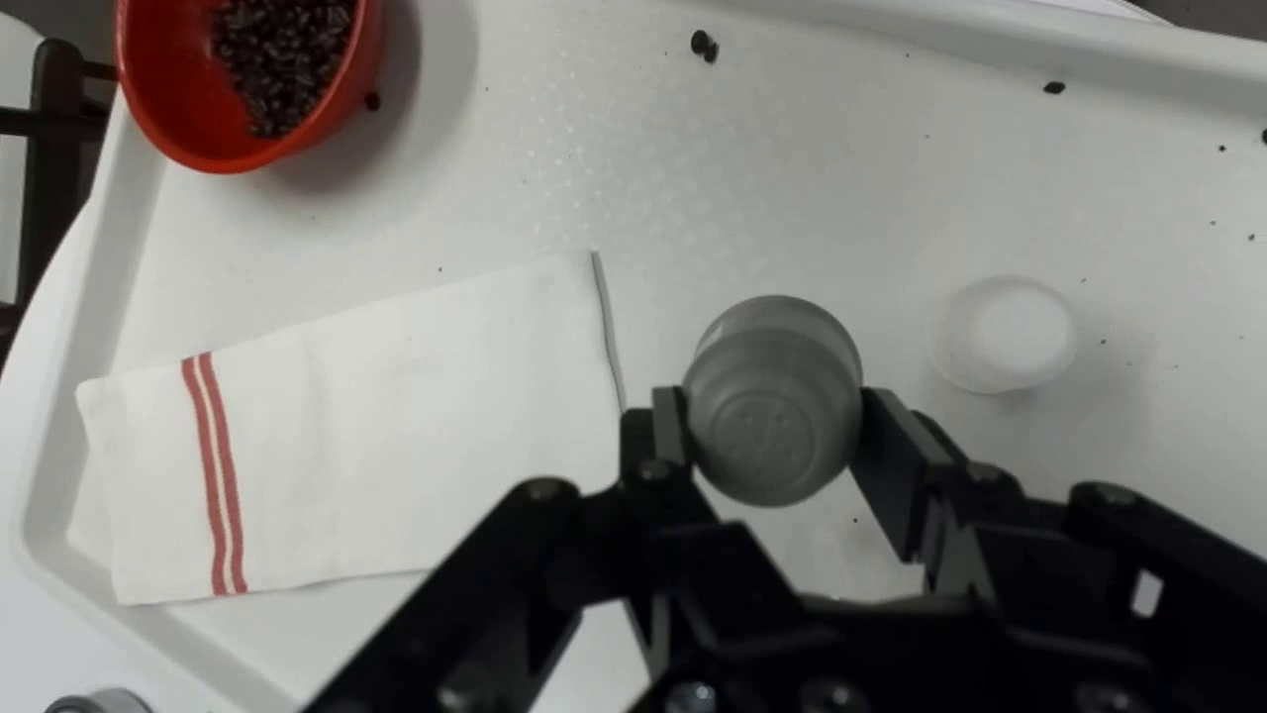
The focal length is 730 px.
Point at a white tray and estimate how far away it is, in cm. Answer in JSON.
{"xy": [840, 189], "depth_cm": 31.0}
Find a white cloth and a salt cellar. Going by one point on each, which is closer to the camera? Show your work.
White cloth: pixel (367, 426), depth ~ 38.7 cm
Salt cellar: pixel (772, 401), depth ~ 14.8 cm
Depths: 14.8 < 38.7
Closer: salt cellar
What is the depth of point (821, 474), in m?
0.152
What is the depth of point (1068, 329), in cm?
21.7
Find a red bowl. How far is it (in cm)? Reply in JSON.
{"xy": [171, 90], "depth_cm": 40.1}
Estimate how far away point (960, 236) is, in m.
0.294
